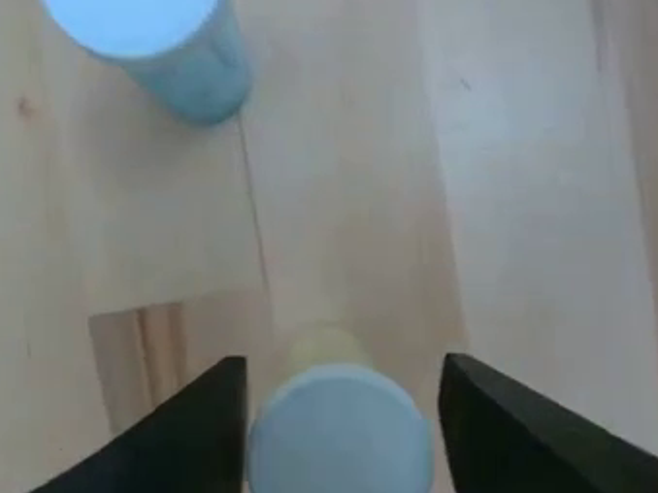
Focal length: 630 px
Order point 165,383 and the pale cap seen at 338,459 by distance to the camera: which is closest? The pale cap seen at 338,459
Does the teal-capped bottle seen at 138,2 or point 12,152 sit farther from the camera? Point 12,152
Tell me how far into the scene point 367,107 sits, measured from the camera. Around 14.7 centimetres
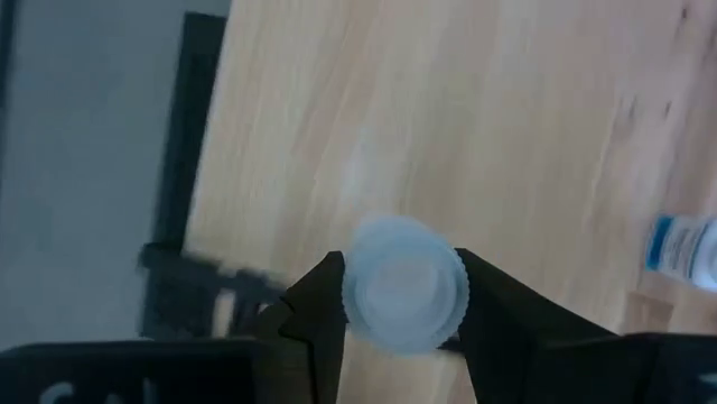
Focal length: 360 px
Order point 402,144 and the white-capped bottle seen at 403,284 by distance to the camera: which is closest? The white-capped bottle seen at 403,284
Does point 587,203 or point 131,196 sit farther from the camera? Point 131,196
Tell me how far into the scene point 186,102 sits, measured from the camera. Around 64.5 centimetres
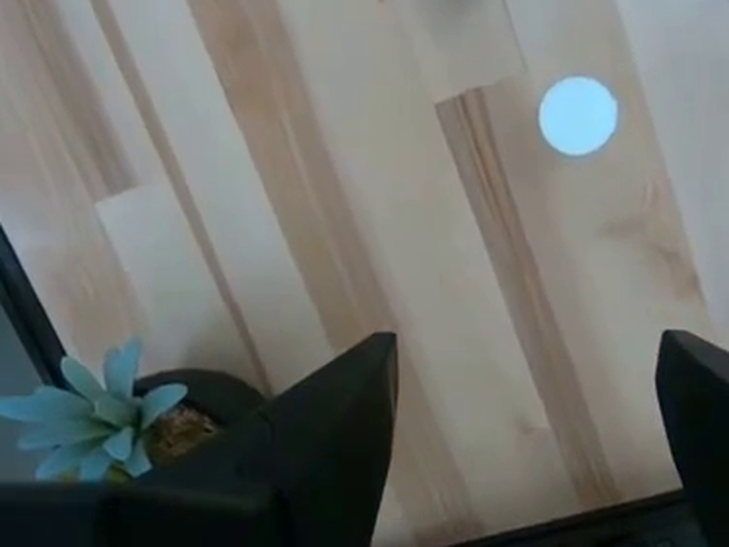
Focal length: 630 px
Order point 443,140 and point 4,353 by distance to the camera: which is closest? Point 443,140
Tell me how far into the scene the small potted plant seen at 105,408 sits, measured from the camera. Around 26.5 centimetres
